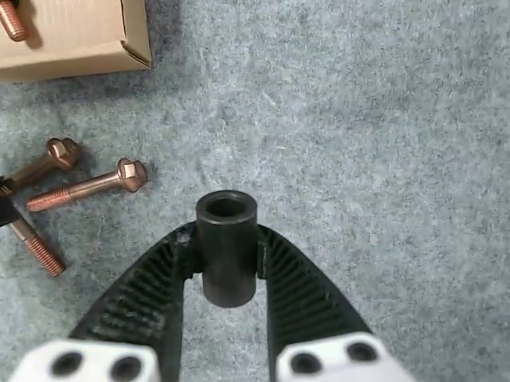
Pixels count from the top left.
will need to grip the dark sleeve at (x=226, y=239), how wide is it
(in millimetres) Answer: 18 mm
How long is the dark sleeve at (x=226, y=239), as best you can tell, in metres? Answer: 0.042 m
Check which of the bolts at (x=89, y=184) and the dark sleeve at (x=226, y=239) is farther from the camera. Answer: The bolts
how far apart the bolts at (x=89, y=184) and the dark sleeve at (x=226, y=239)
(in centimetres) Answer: 12.5 cm
